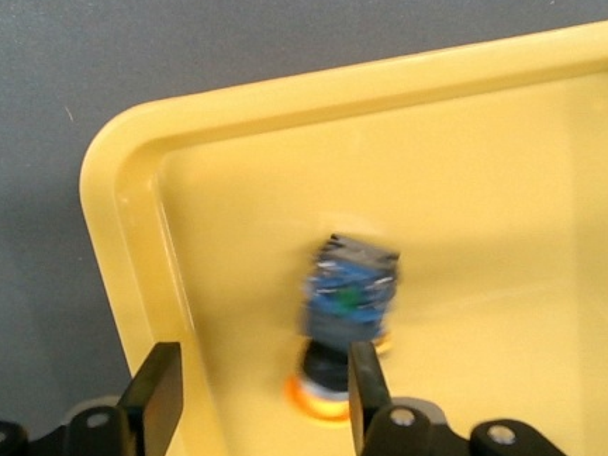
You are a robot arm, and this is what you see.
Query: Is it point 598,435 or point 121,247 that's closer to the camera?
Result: Point 121,247 is nearer the lens.
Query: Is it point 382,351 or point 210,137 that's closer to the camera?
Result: Point 210,137 is nearer the lens.
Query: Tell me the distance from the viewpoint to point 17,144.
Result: Point 17,144 sits about 23.8 cm away.
